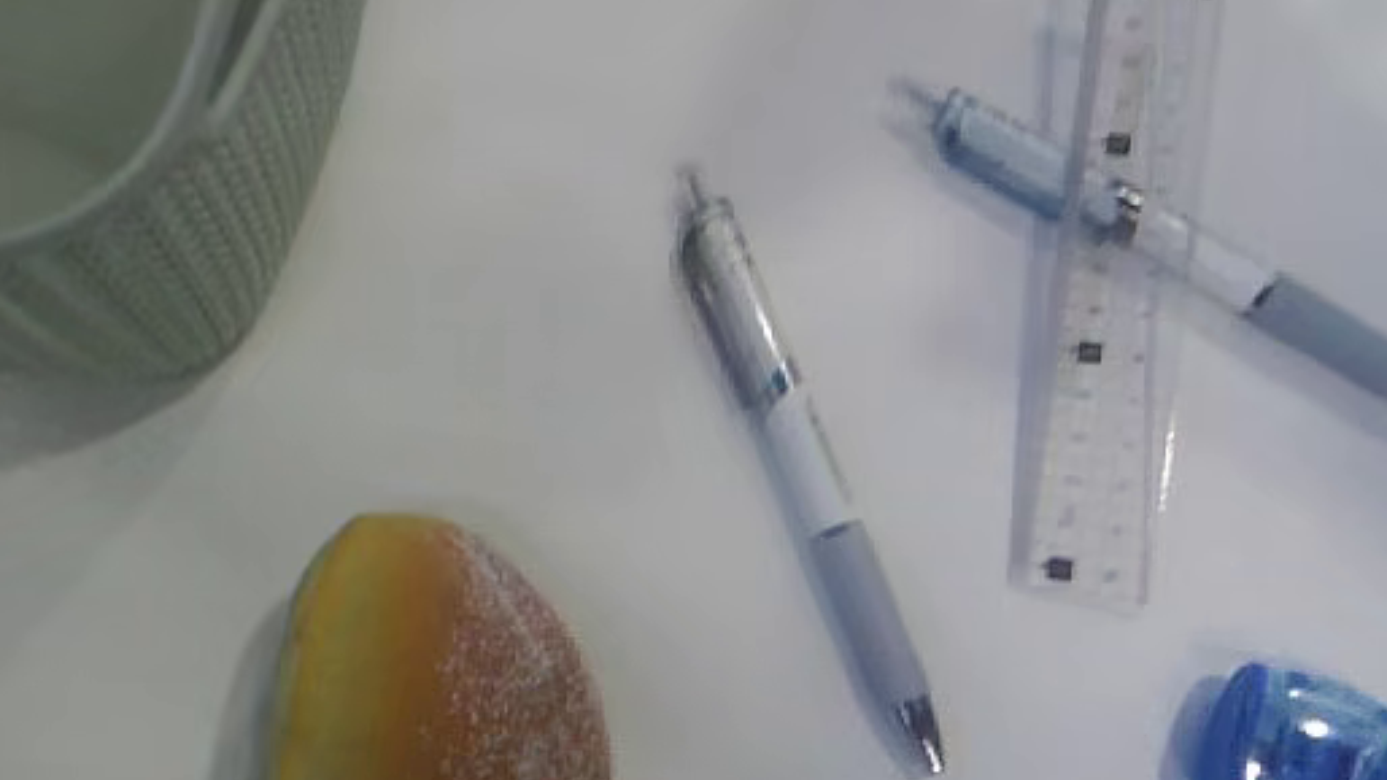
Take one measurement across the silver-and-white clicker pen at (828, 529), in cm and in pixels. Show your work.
True span ≈ 14.6 cm
Opposite edges: (685, 189), (931, 774)
Span in pixels = √((931 − 685)² + (774 − 189)²) = 635 px
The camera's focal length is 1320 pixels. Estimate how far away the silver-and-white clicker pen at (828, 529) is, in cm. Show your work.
Distance from the camera = focal length × true span ÷ span in pixels = 1320 × 14.6 ÷ 635 = 30.3 cm
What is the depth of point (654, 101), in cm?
32.2
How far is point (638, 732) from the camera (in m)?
0.283
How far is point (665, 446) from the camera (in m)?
0.299
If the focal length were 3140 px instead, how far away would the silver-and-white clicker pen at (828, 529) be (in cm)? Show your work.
Distance from the camera = focal length × true span ÷ span in pixels = 3140 × 14.6 ÷ 635 = 72.2 cm
